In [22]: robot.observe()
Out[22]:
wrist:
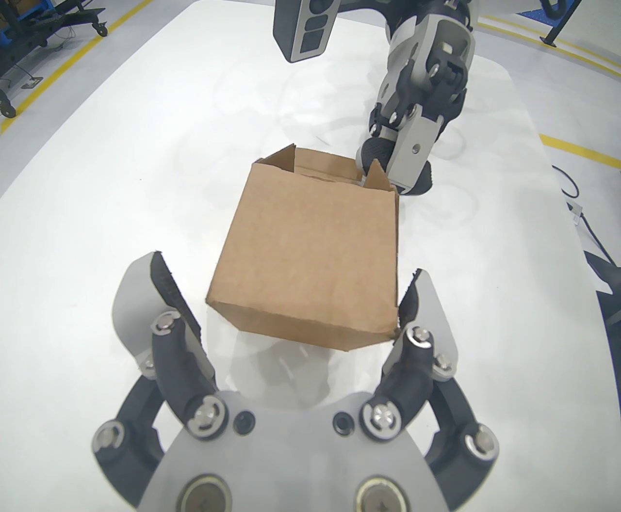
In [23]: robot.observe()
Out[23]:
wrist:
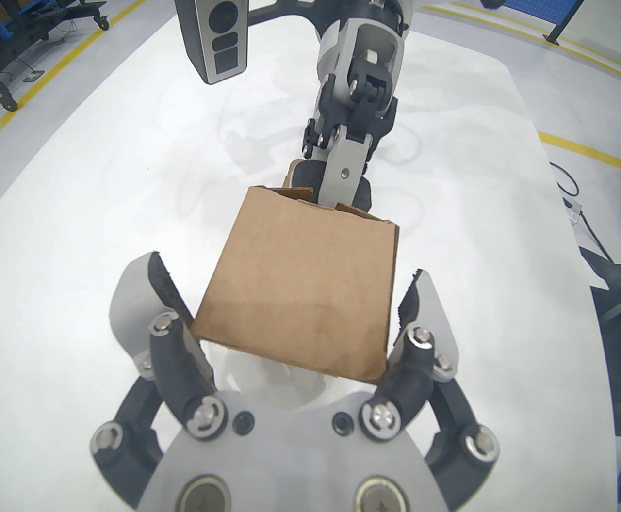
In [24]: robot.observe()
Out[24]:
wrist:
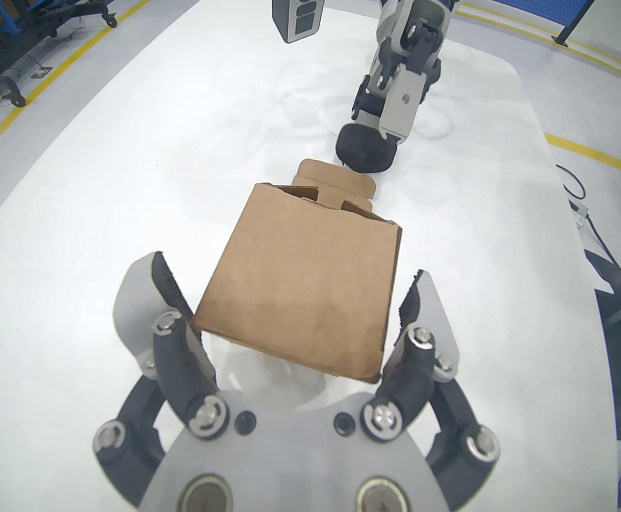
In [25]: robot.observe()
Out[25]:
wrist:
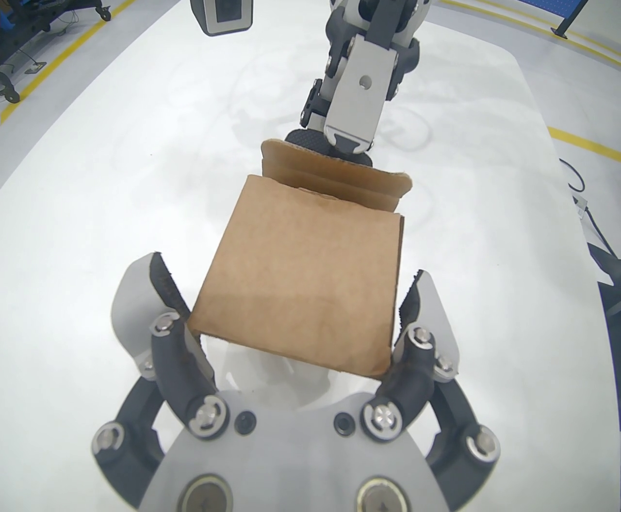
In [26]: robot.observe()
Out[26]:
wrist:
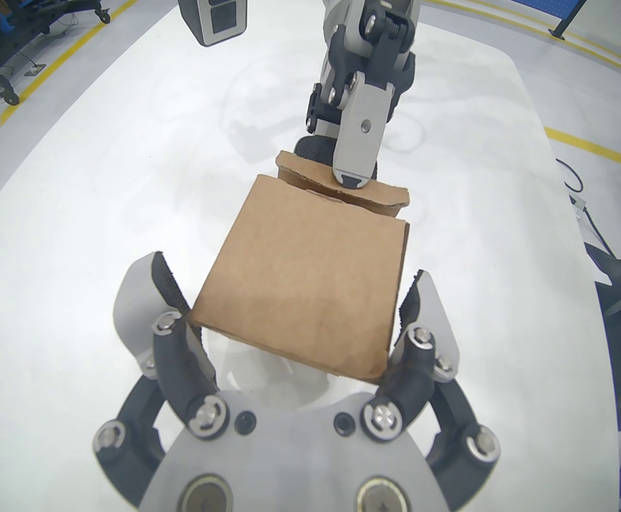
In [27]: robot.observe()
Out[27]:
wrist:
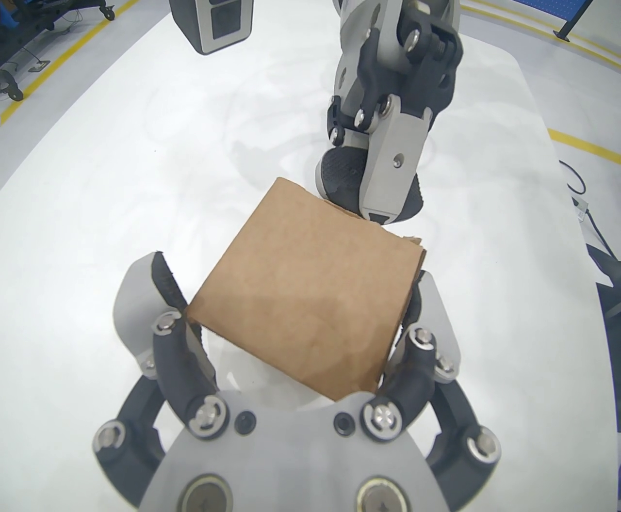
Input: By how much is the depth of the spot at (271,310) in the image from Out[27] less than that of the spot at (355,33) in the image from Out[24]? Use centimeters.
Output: 27.1 cm
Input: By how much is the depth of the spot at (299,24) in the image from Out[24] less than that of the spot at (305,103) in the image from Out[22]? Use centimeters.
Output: 10.0 cm
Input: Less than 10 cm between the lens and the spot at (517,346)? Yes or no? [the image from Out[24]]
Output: no
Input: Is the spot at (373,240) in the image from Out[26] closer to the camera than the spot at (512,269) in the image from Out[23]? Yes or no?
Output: yes
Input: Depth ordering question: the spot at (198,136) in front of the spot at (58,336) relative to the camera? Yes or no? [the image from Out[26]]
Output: no
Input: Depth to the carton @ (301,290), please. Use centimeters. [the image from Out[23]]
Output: 10.6 cm
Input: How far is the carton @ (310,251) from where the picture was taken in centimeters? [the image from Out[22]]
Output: 10.9 cm
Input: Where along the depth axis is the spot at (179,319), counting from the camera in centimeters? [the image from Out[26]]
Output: 7.8 cm
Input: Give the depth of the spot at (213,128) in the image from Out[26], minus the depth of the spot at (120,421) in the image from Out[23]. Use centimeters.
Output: 17.9 cm
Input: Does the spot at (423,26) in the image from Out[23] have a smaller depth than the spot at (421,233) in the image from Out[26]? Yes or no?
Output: no
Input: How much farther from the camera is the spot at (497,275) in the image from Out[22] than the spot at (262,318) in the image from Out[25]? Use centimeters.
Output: 10.8 cm
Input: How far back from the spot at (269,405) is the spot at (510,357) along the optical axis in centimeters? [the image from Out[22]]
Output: 2.5 cm
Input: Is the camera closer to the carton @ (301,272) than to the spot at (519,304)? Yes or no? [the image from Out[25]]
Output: yes
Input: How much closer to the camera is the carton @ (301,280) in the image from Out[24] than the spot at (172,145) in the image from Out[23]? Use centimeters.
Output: 13.0 cm
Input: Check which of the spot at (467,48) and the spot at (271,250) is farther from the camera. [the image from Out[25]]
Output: the spot at (467,48)
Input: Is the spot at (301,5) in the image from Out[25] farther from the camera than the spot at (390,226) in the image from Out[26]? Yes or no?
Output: yes
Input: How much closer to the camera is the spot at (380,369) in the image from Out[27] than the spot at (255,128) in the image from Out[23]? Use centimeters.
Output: 16.8 cm
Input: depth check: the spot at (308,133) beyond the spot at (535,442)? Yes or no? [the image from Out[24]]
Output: yes
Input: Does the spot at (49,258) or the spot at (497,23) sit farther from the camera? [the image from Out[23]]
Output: the spot at (497,23)
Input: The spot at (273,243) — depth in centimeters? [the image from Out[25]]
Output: 11.3 cm
